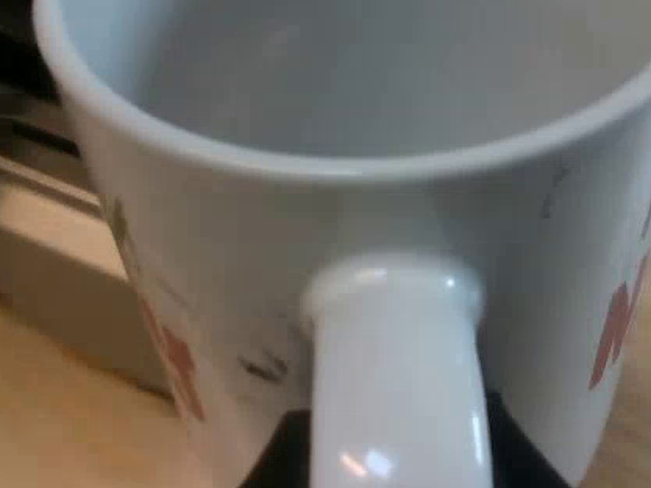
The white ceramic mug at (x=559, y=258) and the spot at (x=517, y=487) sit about 1.5 inches from each other.
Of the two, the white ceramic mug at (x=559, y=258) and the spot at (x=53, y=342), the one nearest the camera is the white ceramic mug at (x=559, y=258).
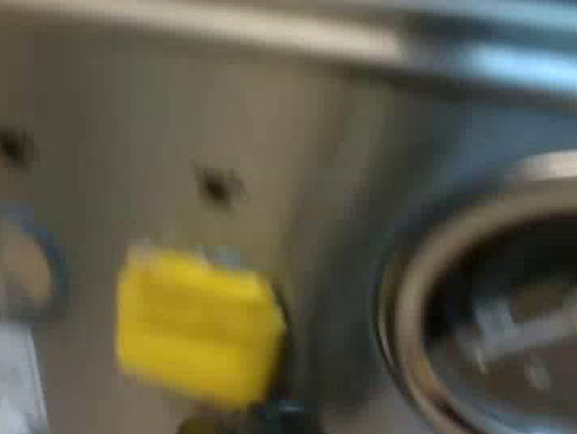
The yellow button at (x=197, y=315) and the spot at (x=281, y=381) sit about 0.6 inches from each other.
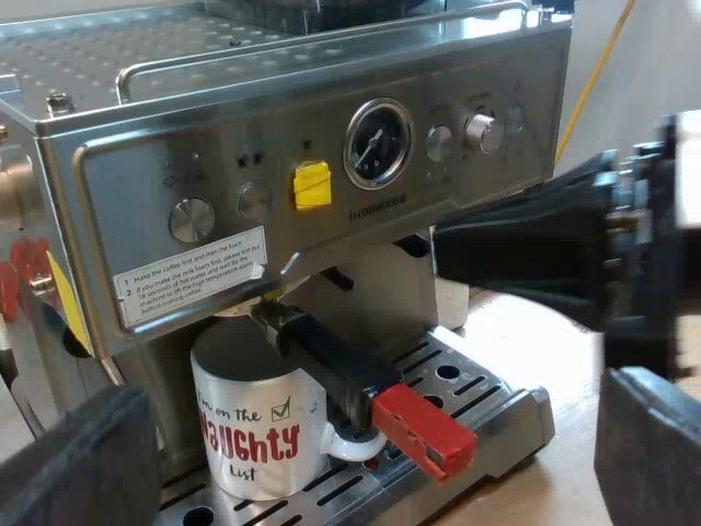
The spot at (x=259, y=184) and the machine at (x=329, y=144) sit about 1.7 inches from each other.
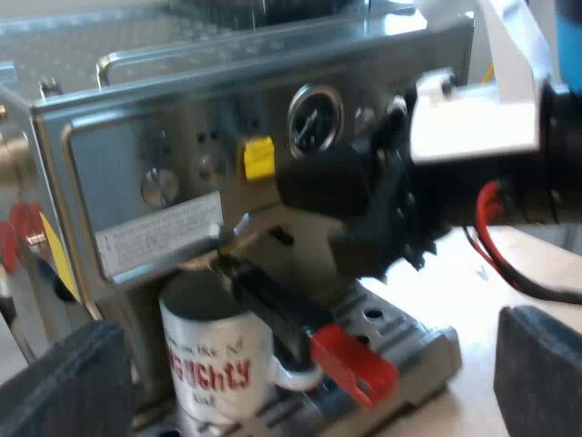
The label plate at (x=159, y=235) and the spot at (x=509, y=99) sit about 7.0 inches from each other.
